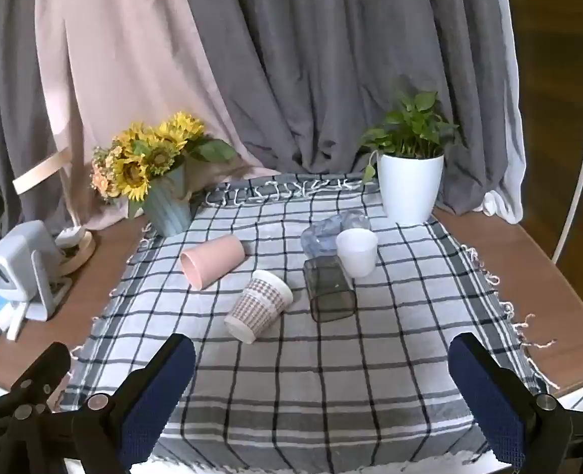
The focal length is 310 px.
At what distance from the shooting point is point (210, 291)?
0.530 meters

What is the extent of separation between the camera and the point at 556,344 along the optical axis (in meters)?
0.312

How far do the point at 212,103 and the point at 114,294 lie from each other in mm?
500

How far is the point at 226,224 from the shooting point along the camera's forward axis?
0.715 m

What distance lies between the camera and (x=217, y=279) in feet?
1.805

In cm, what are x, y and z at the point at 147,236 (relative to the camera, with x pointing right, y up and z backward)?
(-36.9, 0.4, -73.3)

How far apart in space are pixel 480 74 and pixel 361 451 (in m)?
0.663

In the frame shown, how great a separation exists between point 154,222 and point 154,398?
687 millimetres

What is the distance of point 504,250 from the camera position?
50.7 cm

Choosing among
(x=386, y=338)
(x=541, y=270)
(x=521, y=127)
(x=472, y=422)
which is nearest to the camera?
(x=472, y=422)

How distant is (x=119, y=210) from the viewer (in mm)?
850

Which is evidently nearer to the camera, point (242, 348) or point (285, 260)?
point (242, 348)

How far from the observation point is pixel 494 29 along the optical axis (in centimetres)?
40.8

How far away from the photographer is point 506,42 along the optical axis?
43.4cm

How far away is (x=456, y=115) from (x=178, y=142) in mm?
588

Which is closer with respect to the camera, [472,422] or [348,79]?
[472,422]

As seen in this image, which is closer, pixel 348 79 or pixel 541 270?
pixel 541 270

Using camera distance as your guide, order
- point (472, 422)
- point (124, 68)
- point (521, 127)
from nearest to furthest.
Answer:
point (472, 422) < point (521, 127) < point (124, 68)

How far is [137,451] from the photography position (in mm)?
64

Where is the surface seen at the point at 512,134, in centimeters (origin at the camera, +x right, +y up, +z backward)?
(47.5, 23.2, -52.5)

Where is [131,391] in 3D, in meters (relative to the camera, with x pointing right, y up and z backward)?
(-0.048, -0.044, -0.073)

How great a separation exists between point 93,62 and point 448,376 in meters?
0.952

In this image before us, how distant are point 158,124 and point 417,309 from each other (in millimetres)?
724
